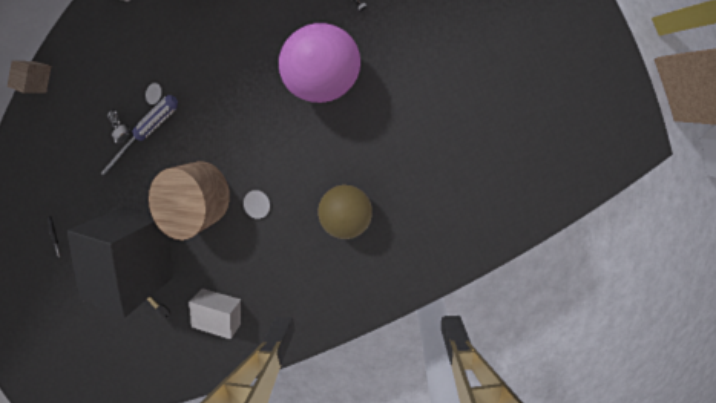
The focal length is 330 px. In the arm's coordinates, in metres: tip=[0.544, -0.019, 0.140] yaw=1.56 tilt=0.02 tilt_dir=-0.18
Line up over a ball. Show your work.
Ball: at (345, 212)
Where the gripper would land: (374, 238)
Offset right in the picture ≈ -0.018 m
Offset up in the picture ≈ 0.034 m
Picture right, in the arm's axes = (cos(yaw), sin(yaw)) = (cos(1.56), sin(1.56)) = (0.011, 1.000)
Picture up, in the arm's axes = (-sin(yaw), cos(yaw)) = (-1.000, 0.011)
Move = offset right × picture right + offset up × picture up = -0.018 × (0.011, 1.000) + 0.034 × (-1.000, 0.011) = (-0.034, -0.018) m
Target = tip + move = (0.544, -0.019) + (-0.034, -0.018) = (0.510, -0.037) m
Length of the move = √((-0.034)² + (-0.018)²) = 0.038 m
Lined up before moving (within 0.02 m)? 0.038 ≥ 0.02, so no
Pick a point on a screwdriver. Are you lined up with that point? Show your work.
Screwdriver: at (149, 124)
Where the gripper would land: (374, 238)
Offset right in the picture ≈ -0.196 m
Offset up in the picture ≈ 0.111 m
Picture right, in the arm's axes = (cos(yaw), sin(yaw)) = (cos(1.56), sin(1.56)) = (0.011, 1.000)
Picture up, in the arm's axes = (-sin(yaw), cos(yaw)) = (-1.000, 0.011)
Move = offset right × picture right + offset up × picture up = -0.196 × (0.011, 1.000) + 0.111 × (-1.000, 0.011) = (-0.113, -0.195) m
Target = tip + move = (0.544, -0.019) + (-0.113, -0.195) = (0.431, -0.214) m
Length of the move = √((-0.113)² + (-0.195)²) = 0.225 m
Lined up (within 0.02 m)? 0.225 ≥ 0.02, so no
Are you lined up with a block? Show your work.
Block: at (215, 313)
Where the gripper would land: (374, 238)
Offset right in the picture ≈ -0.146 m
Offset up in the picture ≈ -0.062 m
Picture right, in the arm's axes = (cos(yaw), sin(yaw)) = (cos(1.56), sin(1.56)) = (0.011, 1.000)
Picture up, in the arm's axes = (-sin(yaw), cos(yaw)) = (-1.000, 0.011)
Move = offset right × picture right + offset up × picture up = -0.146 × (0.011, 1.000) + (-0.062) × (-1.000, 0.011) = (0.060, -0.147) m
Target = tip + move = (0.544, -0.019) + (0.060, -0.147) = (0.604, -0.166) m
Length of the move = √(0.060² + (-0.147)²) = 0.159 m
Lined up (within 0.02 m)? 0.159 ≥ 0.02, so no
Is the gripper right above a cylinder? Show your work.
Cylinder: at (189, 198)
Where the gripper would land: (374, 238)
Offset right in the picture ≈ -0.139 m
Offset up in the picture ≈ 0.049 m
Picture right, in the arm's axes = (cos(yaw), sin(yaw)) = (cos(1.56), sin(1.56)) = (0.011, 1.000)
Picture up, in the arm's axes = (-sin(yaw), cos(yaw)) = (-1.000, 0.011)
Move = offset right × picture right + offset up × picture up = -0.139 × (0.011, 1.000) + 0.049 × (-1.000, 0.011) = (-0.051, -0.138) m
Target = tip + move = (0.544, -0.019) + (-0.051, -0.138) = (0.493, -0.157) m
Length of the move = √((-0.051)² + (-0.138)²) = 0.147 m
Lined up (within 0.02 m)? 0.147 ≥ 0.02, so no
